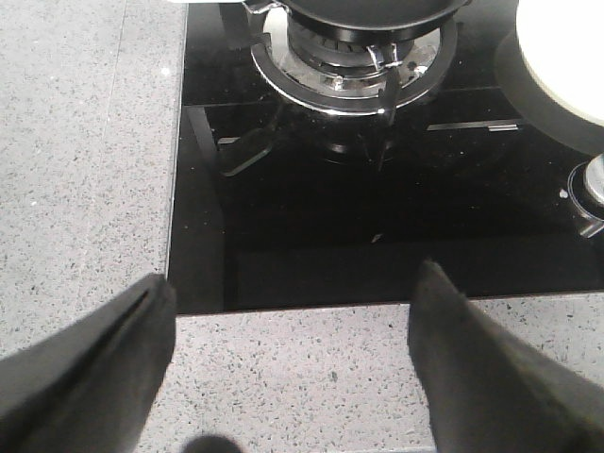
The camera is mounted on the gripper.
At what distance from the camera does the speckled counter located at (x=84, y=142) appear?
375 mm.
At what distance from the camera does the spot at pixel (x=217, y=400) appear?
282 mm.
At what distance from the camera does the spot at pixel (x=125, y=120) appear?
385 mm.
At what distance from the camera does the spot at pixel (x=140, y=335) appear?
92 mm.
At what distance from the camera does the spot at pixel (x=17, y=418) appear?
60 mm.
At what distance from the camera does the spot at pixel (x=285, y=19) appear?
412 mm.
